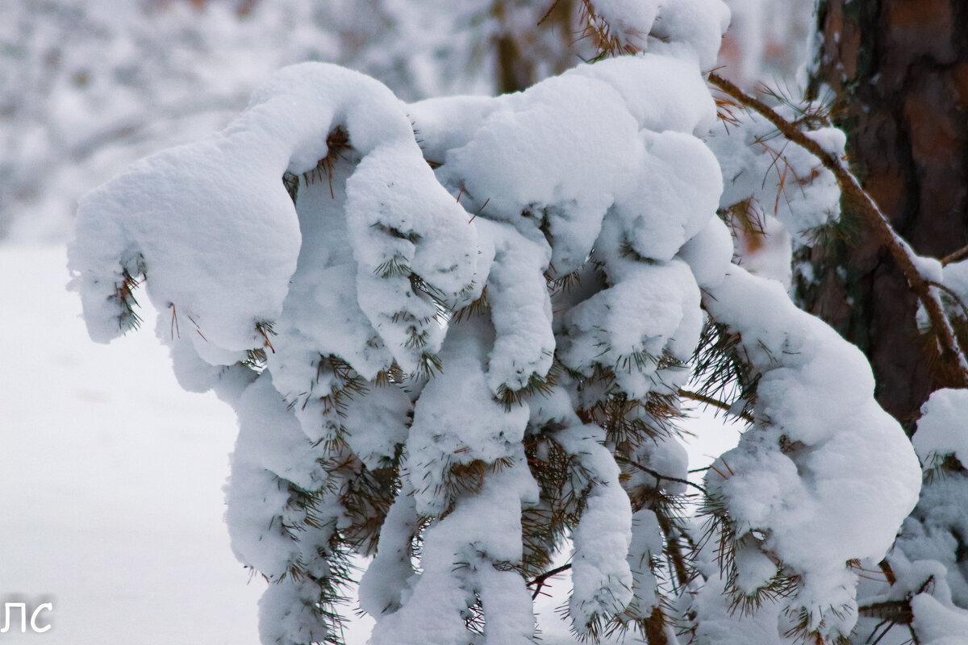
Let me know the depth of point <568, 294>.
Its depth is about 128.3 cm.
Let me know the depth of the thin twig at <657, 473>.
Its depth is about 132.2 cm.
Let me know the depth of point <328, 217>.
Its depth is about 117.8 cm.
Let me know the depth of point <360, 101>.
Its depth is about 116.7 cm.
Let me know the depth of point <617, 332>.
Its depth is about 115.5 cm.
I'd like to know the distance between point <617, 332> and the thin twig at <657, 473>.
The distance is about 25.0 cm.
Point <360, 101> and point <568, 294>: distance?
The distance is about 33.0 cm.
